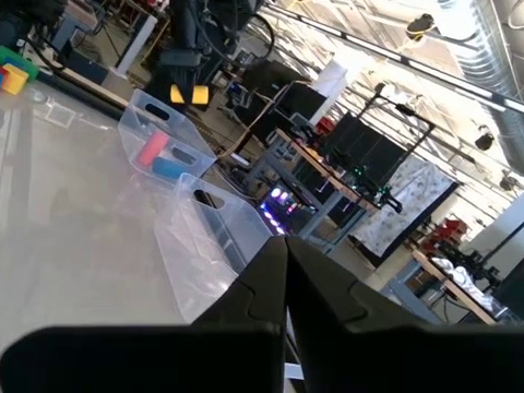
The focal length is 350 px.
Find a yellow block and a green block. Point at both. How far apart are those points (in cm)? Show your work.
Yellow block: pixel (15, 78), depth ≈ 51.1 cm
Green block: pixel (3, 52), depth ≈ 54.6 cm
Gap across the image ≈ 6.7 cm
Depth gap = 54.6 - 51.1 = 3.5 cm
Distance = √(gap across the image² + depth gap²) = √(6.7² + 3.5²) = 7.6 cm
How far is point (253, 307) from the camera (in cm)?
6.3
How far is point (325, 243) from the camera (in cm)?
389.4
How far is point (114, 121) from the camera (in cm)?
71.6
